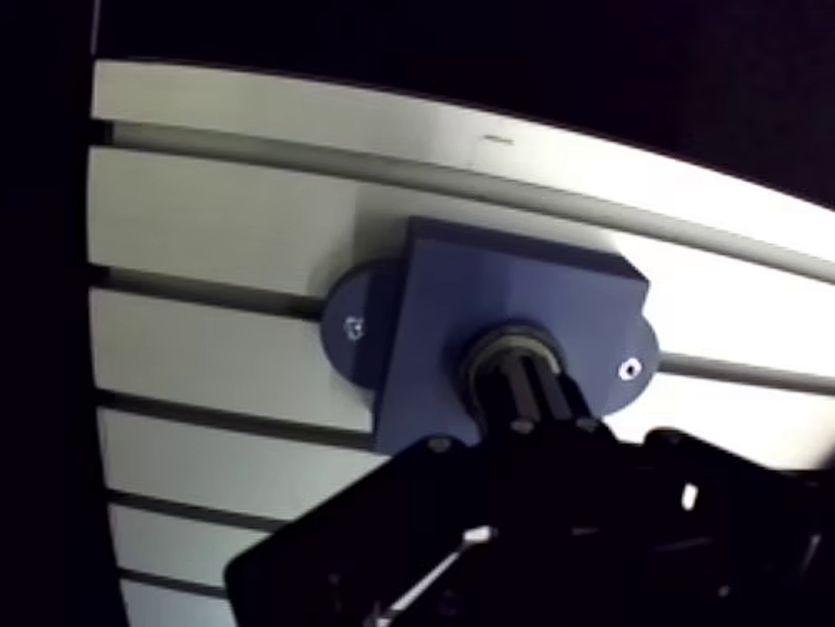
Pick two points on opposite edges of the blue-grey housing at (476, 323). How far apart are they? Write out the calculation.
Actual size ≈ 10.5 cm
Edge pixels: (324, 349), (646, 296)
Size in pixels = √((646 - 324)² + (349 - 296)²) = 326 px
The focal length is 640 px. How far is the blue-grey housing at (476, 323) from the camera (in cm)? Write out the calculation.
Depth = focal length · actual size / size in pixels = 640 · 10.5 / 326 = 20.6 cm
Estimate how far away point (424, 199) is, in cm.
20.0
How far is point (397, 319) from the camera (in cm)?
19.0
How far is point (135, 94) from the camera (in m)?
0.179
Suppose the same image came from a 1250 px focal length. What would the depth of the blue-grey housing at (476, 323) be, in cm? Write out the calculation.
Depth = focal length · actual size / size in pixels = 1250 · 10.5 / 326 = 40.3 cm
